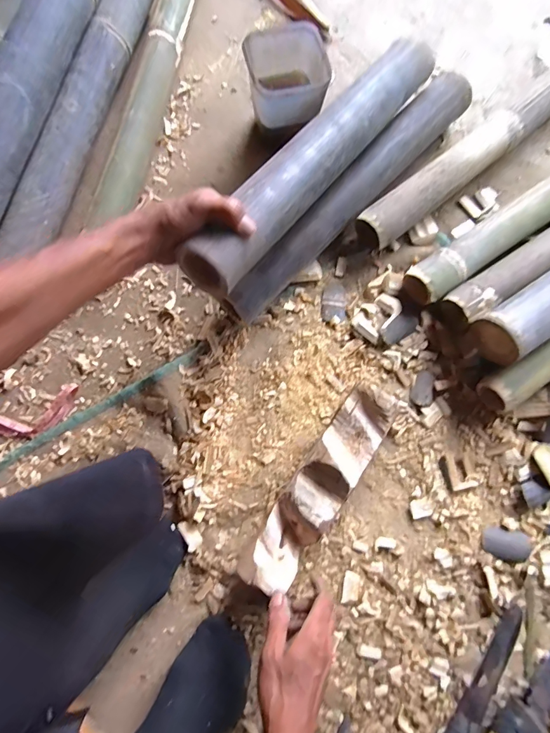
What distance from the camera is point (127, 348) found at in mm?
606

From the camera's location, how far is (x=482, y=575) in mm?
539

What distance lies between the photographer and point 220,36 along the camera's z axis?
0.689m

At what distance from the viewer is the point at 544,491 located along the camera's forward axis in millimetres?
557

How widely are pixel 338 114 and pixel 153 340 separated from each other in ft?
1.313

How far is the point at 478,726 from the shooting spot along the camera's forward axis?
0.492 m

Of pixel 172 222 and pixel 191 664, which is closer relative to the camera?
pixel 172 222

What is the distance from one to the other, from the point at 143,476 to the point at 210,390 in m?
0.246

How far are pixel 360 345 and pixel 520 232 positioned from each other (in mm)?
295

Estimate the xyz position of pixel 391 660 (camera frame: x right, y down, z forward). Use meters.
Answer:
(0.152, 0.384, 0.520)

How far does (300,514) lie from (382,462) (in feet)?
0.470

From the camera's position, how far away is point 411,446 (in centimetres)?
57.5

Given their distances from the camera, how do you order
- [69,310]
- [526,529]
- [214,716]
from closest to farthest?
[69,310], [214,716], [526,529]

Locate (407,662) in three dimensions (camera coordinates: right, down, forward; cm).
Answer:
(17.2, 38.6, 51.8)

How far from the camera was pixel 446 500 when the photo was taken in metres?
0.561

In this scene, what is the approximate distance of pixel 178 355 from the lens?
0.608 meters

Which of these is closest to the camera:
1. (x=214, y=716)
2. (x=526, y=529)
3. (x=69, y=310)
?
(x=69, y=310)

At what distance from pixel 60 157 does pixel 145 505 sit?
52.7cm

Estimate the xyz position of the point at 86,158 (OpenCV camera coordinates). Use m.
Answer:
(-0.301, -0.331, 0.634)

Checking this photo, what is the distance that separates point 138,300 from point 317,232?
292 mm

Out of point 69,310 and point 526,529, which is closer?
point 69,310

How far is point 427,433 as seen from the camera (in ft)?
1.902

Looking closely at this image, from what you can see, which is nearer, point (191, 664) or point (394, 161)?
point (191, 664)
